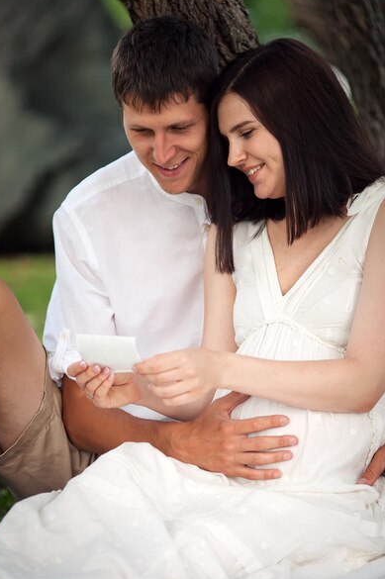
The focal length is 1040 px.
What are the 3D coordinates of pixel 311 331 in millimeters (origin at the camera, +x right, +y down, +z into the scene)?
(394, 138, 3464)

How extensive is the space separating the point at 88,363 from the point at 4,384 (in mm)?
616

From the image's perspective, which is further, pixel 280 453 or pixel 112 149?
pixel 112 149

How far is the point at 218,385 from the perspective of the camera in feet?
10.3

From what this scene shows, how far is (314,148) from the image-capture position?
11.6 ft

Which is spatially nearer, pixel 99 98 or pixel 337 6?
pixel 337 6

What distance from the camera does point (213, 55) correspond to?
154 inches

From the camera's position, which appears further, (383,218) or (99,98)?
(99,98)

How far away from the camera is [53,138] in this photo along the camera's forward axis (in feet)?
34.3

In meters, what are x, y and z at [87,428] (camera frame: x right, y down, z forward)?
(-0.40, 0.52, 3.94)

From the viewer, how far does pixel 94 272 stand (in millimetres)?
4213

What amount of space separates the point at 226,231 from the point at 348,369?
81 centimetres

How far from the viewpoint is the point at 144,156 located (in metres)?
3.90

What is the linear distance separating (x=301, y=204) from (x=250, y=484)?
37.2 inches

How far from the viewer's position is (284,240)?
371 cm

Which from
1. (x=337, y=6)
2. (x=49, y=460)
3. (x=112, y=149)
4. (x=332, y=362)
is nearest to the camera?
(x=332, y=362)

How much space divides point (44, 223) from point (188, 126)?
6817 millimetres

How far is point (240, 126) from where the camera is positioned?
11.6ft

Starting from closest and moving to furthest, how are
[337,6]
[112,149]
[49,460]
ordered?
[49,460] < [337,6] < [112,149]

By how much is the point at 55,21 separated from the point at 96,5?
0.45 m

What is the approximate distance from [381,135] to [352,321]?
75.9 inches

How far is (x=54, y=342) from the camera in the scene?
4.29 m

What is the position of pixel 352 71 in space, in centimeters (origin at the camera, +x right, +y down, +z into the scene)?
(78, -106, 510)
